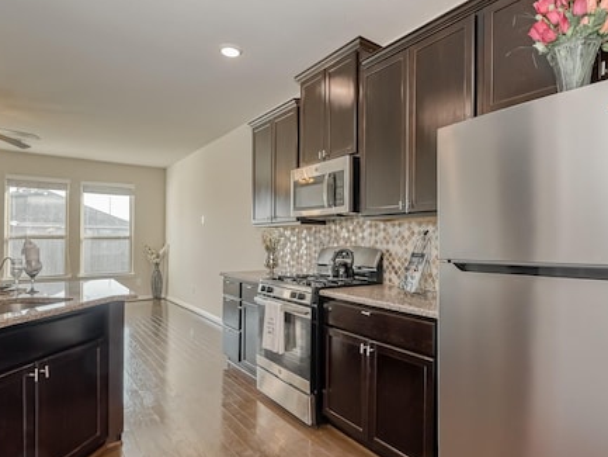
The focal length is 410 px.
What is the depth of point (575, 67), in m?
1.423
